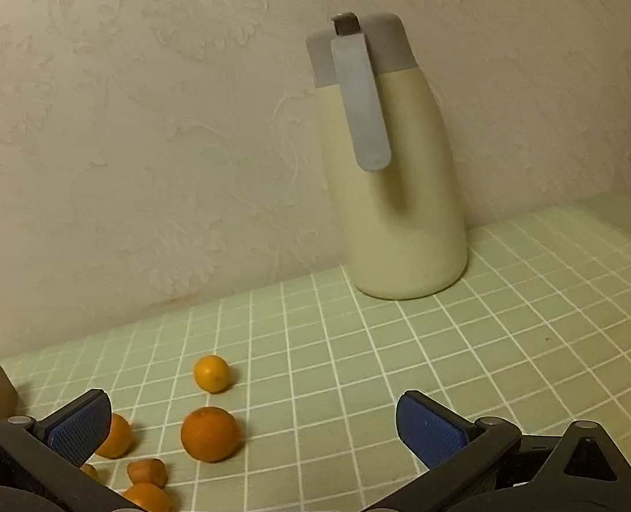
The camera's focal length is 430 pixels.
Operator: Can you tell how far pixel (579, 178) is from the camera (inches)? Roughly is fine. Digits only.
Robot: 22
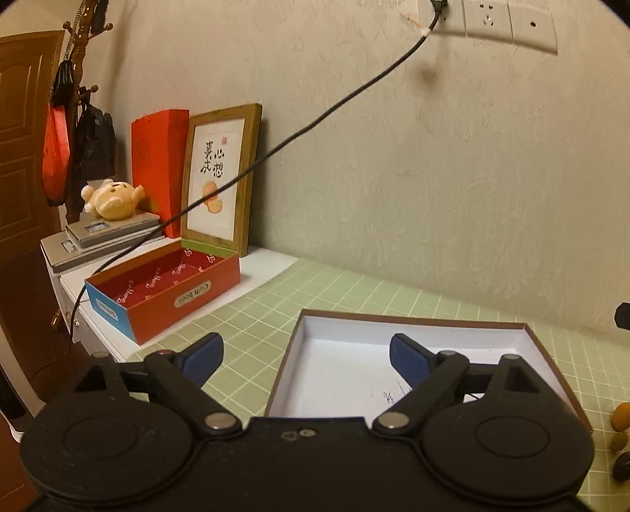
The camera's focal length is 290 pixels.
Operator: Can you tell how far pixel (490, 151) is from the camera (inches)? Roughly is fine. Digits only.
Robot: 16
